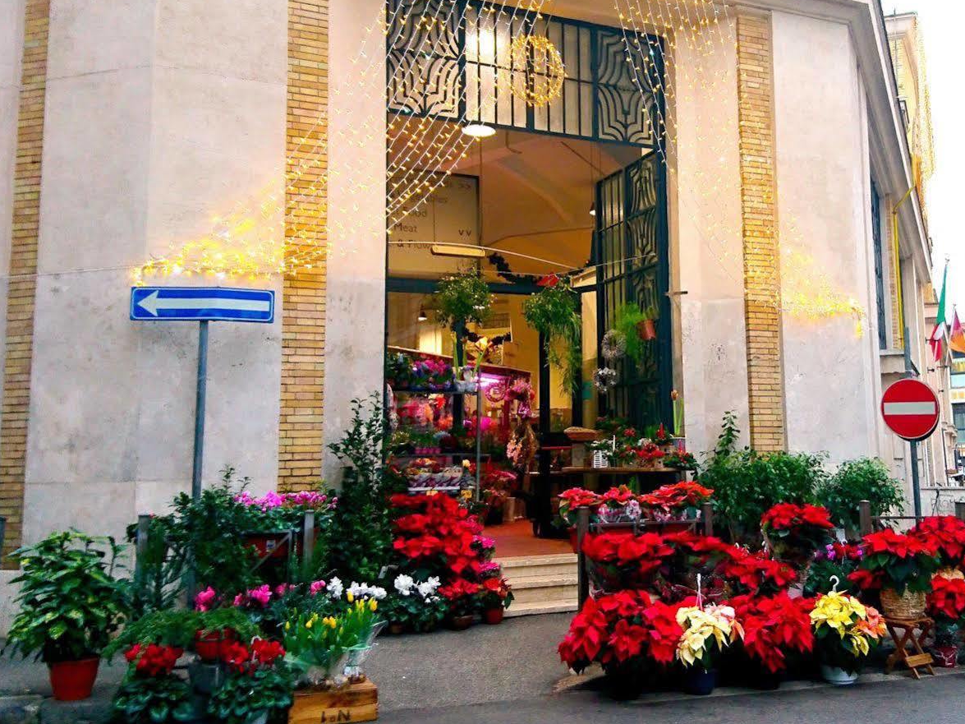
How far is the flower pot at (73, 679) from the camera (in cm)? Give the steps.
Opposite edges: (48, 671), (98, 671)
Actual size ≈ 31.0 cm
Apparent size = 98 − 48 = 50 px
Focal length ≈ 1120 px
Distance from the camera = focal length × actual size / apparent size = 1120 × 31.0 / 50 = 694.4 cm
